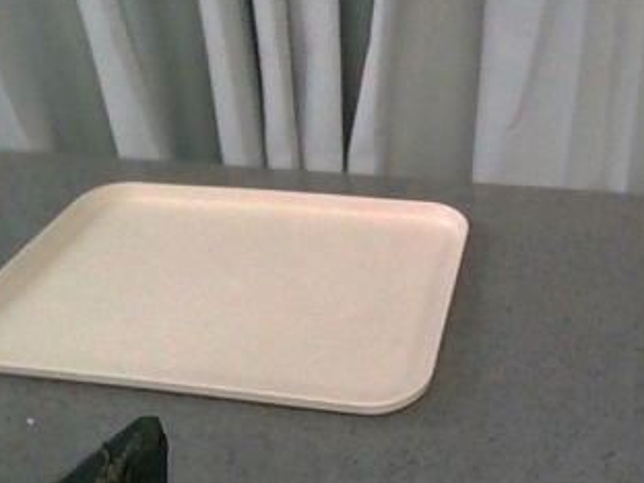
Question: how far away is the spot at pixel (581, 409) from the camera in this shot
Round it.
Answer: 17 inches

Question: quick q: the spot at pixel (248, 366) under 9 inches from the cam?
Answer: no

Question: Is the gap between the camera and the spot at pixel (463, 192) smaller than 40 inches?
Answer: yes

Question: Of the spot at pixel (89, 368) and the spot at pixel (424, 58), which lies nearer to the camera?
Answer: the spot at pixel (89, 368)

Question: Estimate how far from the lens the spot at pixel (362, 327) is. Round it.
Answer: 20 inches

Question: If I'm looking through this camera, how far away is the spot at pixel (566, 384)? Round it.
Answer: 18 inches

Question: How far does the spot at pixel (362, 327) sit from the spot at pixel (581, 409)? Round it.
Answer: 6 inches

